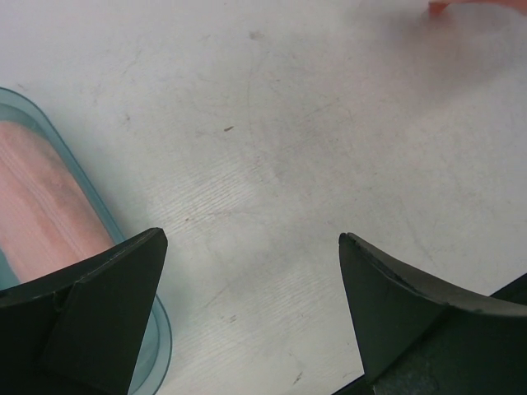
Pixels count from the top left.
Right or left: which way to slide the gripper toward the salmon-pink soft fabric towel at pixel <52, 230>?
left

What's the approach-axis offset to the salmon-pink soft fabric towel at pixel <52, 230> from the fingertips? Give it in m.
0.087

